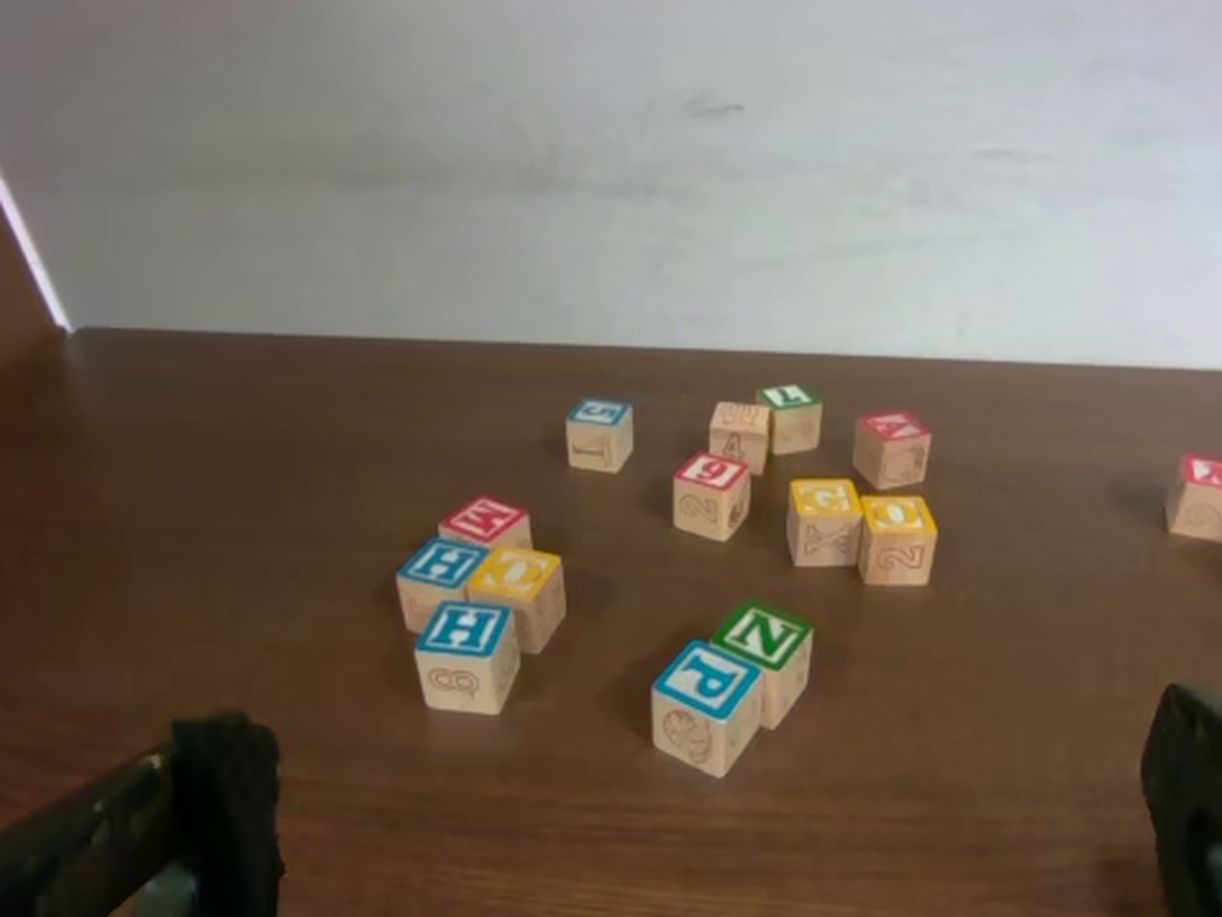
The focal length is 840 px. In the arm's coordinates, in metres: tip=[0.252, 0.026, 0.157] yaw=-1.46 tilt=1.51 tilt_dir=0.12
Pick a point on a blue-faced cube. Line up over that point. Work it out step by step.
Blue-faced cube: at (470, 636)
Going straight down, the gripper lands: below the image
Offset right in the image ≈ -0.080 m
Offset up in the image ≈ 0.171 m
Image right, in the arm's axes = (cos(yaw), sin(yaw)) = (cos(-1.46), sin(-1.46)) = (0.111, -0.994)
Image up, in the arm's axes = (-sin(yaw), cos(yaw)) = (0.994, 0.111)
Move = offset right × image right + offset up × image up = -0.080 × (0.111, -0.994) + 0.171 × (0.994, 0.111) = (0.161, 0.099) m
New position = tip + move = (0.252, 0.026) + (0.161, 0.099) = (0.413, 0.125) m
Length of the move = √(0.161² + 0.099²) = 0.189 m
Lined up before the move (within 0.02 m)? 0.189 ≥ 0.02, so no
